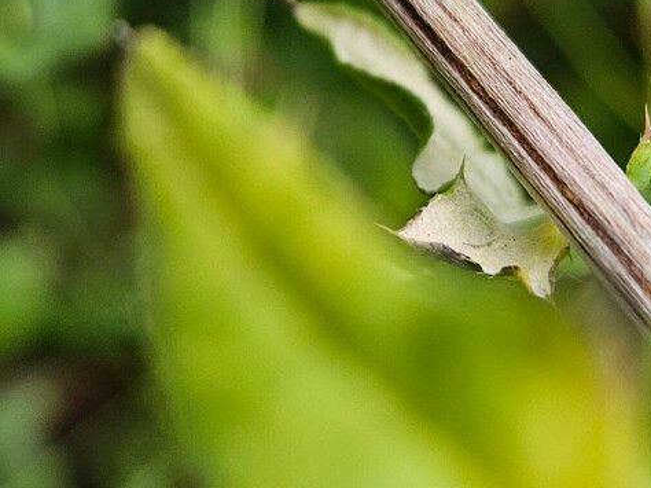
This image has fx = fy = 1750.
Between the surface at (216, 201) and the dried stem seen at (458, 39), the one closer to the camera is the surface at (216, 201).
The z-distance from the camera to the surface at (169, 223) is 9.1 cm.
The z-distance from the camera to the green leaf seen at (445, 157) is 15.8 cm.
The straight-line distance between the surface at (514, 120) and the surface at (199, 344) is 4.7 cm.
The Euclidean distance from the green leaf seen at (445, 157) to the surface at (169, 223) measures 6.9 cm.
